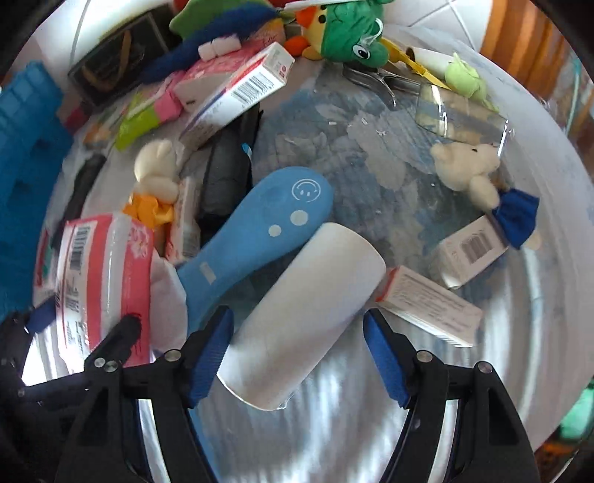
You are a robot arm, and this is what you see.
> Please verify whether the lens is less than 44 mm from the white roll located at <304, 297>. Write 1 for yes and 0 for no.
0
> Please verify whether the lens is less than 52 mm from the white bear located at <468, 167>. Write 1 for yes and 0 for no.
0
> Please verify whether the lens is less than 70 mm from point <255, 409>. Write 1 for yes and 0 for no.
0
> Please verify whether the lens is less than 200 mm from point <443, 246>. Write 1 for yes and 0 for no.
1
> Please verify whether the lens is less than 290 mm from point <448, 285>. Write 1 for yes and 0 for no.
1
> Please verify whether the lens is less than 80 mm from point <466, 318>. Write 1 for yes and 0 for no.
0
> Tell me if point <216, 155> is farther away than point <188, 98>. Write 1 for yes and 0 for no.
0
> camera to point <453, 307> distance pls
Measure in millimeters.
114 mm
